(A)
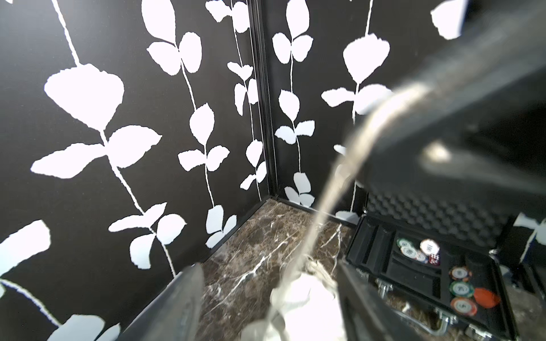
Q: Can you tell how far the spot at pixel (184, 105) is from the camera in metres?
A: 0.483 meters
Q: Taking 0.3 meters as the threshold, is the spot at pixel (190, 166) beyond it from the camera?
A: Yes
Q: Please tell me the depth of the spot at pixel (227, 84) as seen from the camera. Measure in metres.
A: 0.583 meters
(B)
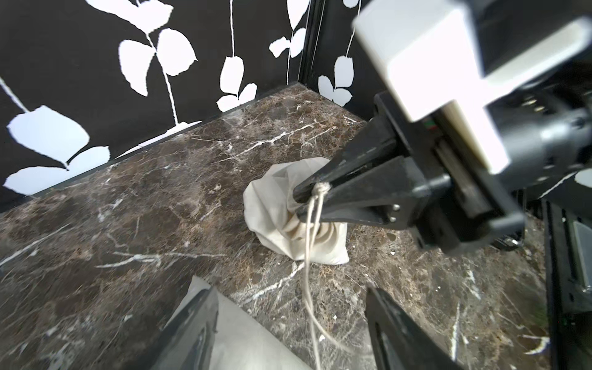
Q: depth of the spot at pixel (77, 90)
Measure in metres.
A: 0.332 meters
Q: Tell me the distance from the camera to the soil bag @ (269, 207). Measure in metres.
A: 0.223 meters
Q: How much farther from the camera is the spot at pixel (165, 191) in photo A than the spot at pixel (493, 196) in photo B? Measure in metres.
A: 0.391 meters
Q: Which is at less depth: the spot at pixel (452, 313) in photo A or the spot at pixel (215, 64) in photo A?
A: The spot at pixel (452, 313) in photo A
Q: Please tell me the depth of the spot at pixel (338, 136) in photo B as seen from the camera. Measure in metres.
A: 0.551 meters
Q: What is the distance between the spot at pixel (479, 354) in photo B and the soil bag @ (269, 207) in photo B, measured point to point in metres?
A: 0.345 meters
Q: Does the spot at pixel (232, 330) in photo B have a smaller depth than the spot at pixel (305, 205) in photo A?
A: Yes
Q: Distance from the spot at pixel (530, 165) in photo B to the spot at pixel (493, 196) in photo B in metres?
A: 0.038 meters
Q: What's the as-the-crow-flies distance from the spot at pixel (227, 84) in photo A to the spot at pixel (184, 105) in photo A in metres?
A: 0.162 meters
